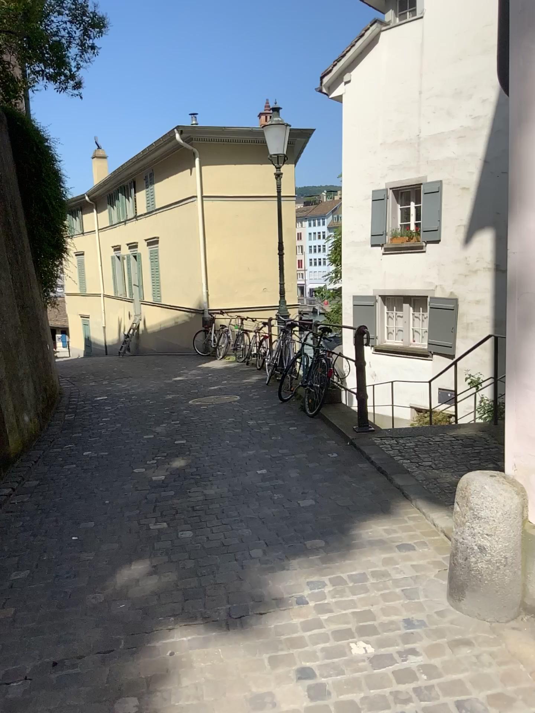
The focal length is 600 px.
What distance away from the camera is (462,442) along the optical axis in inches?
179

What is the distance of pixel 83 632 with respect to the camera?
2.50 metres

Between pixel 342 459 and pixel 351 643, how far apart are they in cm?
243

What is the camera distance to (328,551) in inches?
120

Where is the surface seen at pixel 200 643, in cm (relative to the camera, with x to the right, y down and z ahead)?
(-27, 114, 235)

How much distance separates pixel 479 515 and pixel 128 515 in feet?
7.57

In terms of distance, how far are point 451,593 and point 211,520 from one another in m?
1.58

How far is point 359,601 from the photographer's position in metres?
2.55

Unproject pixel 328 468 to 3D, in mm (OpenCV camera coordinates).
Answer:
(453, 855, 4484)

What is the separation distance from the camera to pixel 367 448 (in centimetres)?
484

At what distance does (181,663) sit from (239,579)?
63cm

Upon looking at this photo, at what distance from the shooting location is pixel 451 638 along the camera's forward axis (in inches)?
89.2

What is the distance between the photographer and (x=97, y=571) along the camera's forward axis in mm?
3053

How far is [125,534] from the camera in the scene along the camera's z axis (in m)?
3.49

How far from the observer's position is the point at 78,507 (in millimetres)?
4051

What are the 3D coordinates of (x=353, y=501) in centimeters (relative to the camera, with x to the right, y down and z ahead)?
(53, 92, 373)
